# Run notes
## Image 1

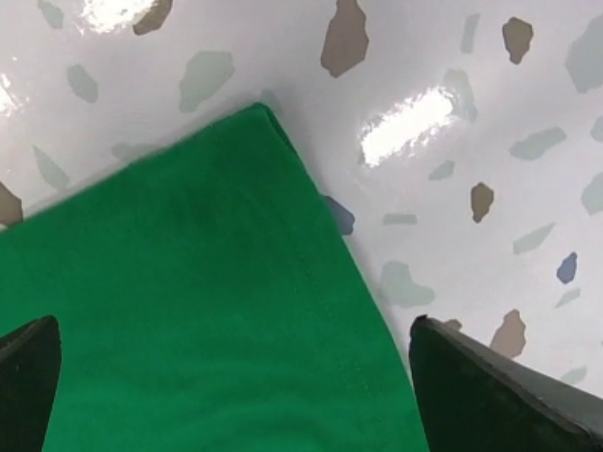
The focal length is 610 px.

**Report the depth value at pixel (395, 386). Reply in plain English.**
Somewhere near 0.221 m.

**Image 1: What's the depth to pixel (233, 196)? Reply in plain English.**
About 0.189 m.

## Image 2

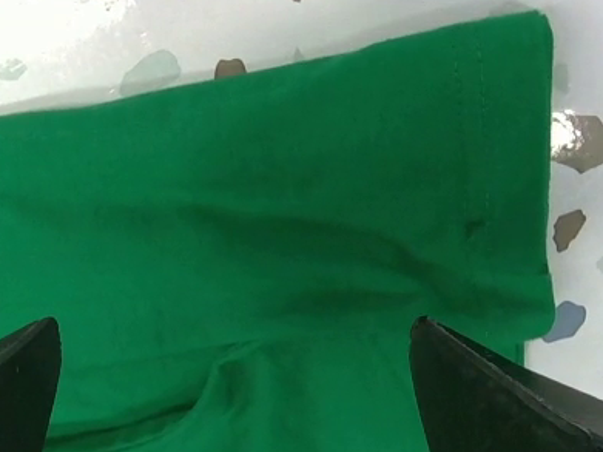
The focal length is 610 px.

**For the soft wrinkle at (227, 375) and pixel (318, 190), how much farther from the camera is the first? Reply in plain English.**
Just about 0.034 m.

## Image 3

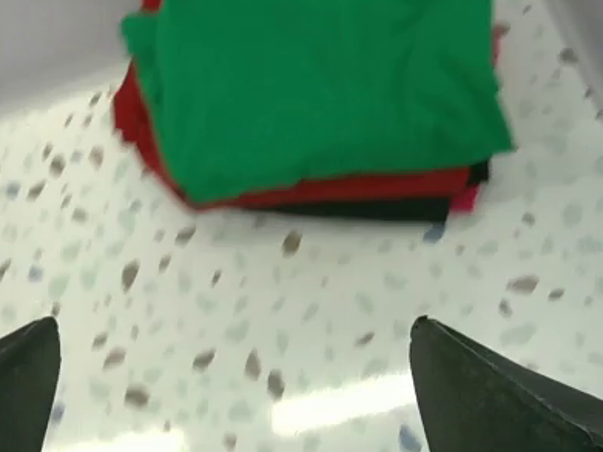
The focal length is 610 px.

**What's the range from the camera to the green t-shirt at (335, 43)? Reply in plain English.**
The depth is 0.410 m.

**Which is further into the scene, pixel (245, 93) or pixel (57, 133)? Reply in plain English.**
The farther one is pixel (57, 133).

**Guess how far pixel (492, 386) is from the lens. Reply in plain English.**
It's roughly 0.103 m from the lens.

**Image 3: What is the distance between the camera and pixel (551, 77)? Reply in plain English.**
Somewhere near 0.510 m.

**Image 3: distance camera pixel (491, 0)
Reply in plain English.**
Somewhere near 0.404 m.

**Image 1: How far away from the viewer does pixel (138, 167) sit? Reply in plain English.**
0.182 m, roughly.

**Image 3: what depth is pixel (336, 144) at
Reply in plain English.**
0.394 m, roughly.

